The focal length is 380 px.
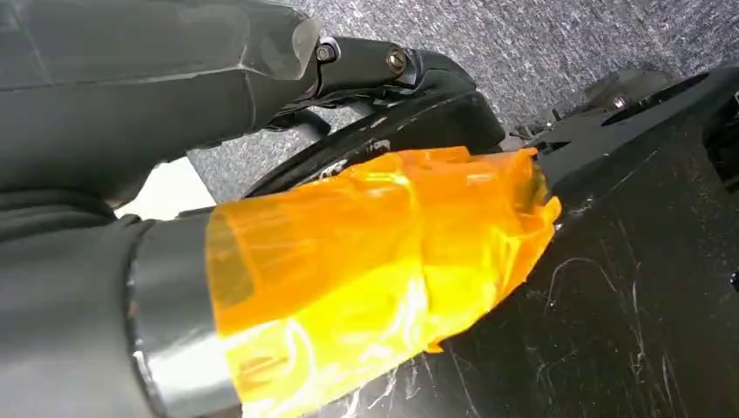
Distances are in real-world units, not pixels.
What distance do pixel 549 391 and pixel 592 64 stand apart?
14.1 centimetres

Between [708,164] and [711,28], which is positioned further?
[711,28]

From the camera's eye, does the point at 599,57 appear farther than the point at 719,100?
Yes

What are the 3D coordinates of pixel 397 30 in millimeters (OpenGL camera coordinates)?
(9, 86, -173)

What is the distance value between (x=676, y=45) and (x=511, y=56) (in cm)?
5.5

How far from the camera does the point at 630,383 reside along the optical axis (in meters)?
0.040

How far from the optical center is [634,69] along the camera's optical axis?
0.435ft

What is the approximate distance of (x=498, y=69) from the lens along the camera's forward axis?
15.7 cm

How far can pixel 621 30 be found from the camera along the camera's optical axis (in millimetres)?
132

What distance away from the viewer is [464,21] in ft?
0.518

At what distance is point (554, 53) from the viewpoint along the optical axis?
0.474 feet

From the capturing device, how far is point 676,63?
0.127 meters

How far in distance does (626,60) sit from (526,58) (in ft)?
0.113

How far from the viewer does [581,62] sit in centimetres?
14.1

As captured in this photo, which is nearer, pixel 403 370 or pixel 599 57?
pixel 403 370

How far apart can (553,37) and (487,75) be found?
0.028 m

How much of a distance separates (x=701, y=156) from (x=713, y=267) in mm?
15

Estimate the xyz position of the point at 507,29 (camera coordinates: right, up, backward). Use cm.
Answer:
(5.2, 7.5, -15.0)

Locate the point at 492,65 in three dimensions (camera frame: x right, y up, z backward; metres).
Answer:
(0.048, 0.063, -0.158)

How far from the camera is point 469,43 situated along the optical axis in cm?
15.9
